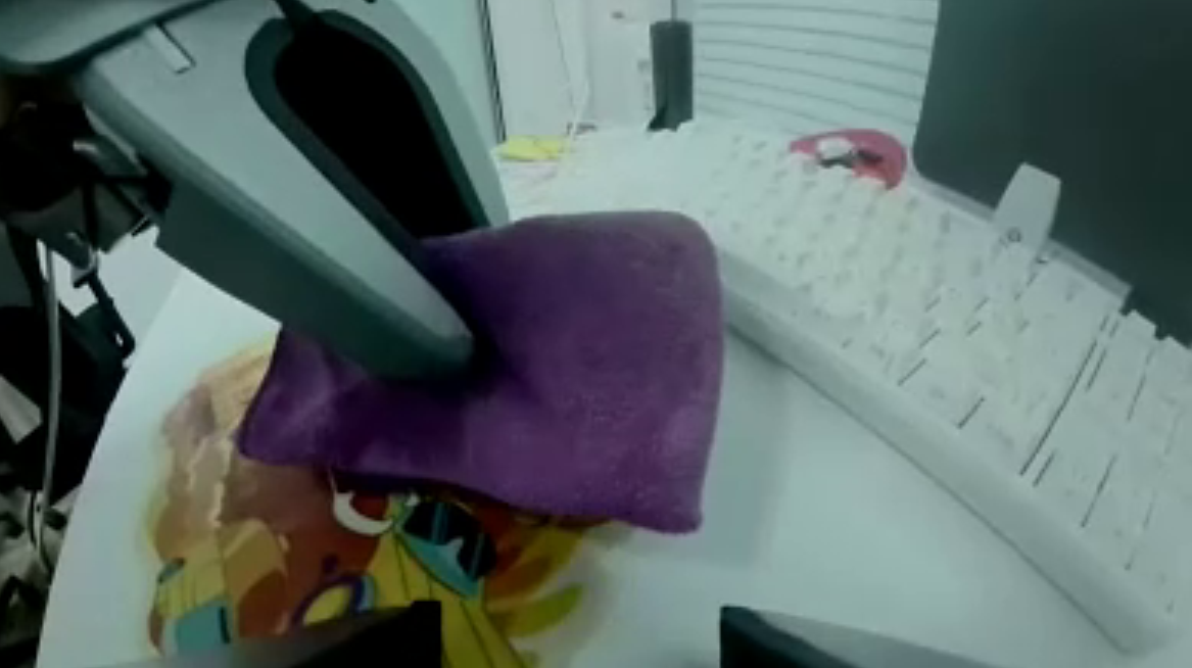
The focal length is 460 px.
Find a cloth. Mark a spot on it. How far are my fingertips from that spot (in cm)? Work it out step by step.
Where the fingertips would meet: at (532, 598), depth ~ 10.7 cm
Cloth: at (589, 399), depth ~ 11.4 cm
Ahead = object depth - fingertip depth = 11.4 - 10.7 = 0.7 cm
Right of the fingertips ~ 1.4 cm
Down from the fingertips ~ -4.8 cm
Straight-line distance = sqrt(ahead**2 + right**2 + down**2) = sqrt(0.7**2 + 1.4**2 + (-4.8)**2) = 5.0 cm
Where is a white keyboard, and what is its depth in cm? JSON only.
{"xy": [991, 360], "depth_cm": 12.6}
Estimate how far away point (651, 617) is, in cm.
11.1
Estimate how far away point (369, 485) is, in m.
0.149
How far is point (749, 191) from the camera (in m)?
0.226
